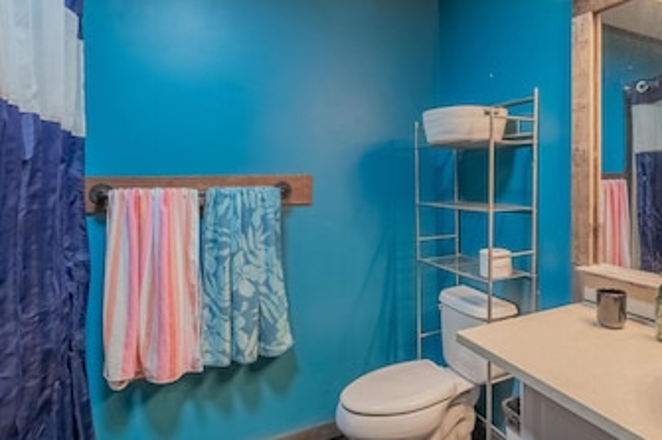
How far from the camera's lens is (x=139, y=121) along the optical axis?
6.57ft

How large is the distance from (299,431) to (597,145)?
179 centimetres

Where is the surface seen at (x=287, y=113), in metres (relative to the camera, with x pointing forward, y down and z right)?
(2.15, -0.49, -0.16)

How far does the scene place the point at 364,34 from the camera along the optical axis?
86.7 inches

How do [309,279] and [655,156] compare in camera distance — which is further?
[309,279]

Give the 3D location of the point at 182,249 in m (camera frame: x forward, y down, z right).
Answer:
(2.00, 0.10, -0.52)

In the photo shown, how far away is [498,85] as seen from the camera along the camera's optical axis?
1.87 m

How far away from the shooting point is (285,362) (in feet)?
7.37

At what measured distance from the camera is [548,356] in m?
1.03

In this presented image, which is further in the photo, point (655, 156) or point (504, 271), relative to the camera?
point (504, 271)

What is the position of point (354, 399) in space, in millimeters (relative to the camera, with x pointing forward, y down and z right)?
(1781, 648, 120)

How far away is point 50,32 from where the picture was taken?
1437mm

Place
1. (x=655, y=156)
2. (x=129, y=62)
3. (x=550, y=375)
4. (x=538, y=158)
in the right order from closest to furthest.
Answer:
(x=550, y=375)
(x=655, y=156)
(x=538, y=158)
(x=129, y=62)

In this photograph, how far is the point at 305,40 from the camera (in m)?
2.14

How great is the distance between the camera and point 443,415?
1797mm

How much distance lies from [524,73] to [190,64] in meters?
1.36

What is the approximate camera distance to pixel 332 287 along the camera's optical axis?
229 cm

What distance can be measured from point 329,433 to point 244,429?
380 mm

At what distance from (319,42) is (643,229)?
160 centimetres

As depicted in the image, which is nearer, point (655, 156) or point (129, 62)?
point (655, 156)

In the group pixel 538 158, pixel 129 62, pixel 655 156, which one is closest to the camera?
pixel 655 156

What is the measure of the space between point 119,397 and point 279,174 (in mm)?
1039

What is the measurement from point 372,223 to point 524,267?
796mm
